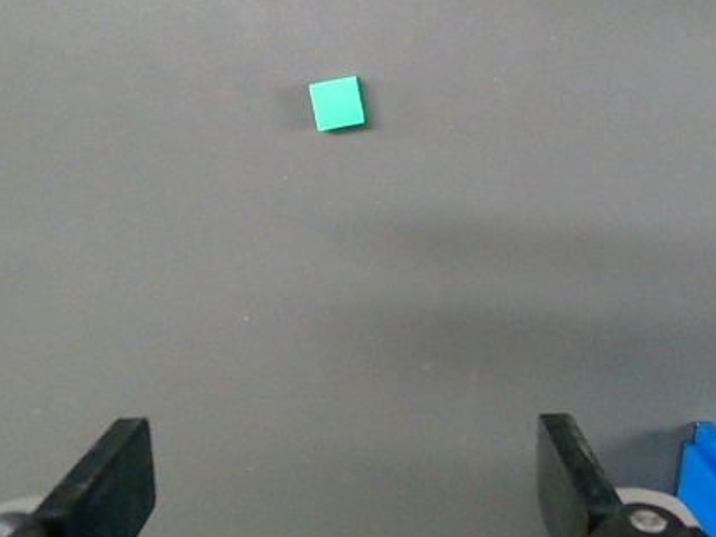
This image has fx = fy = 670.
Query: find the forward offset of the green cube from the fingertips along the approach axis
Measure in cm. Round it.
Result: 36
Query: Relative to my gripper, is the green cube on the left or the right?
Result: left
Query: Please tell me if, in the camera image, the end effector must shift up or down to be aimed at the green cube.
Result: up
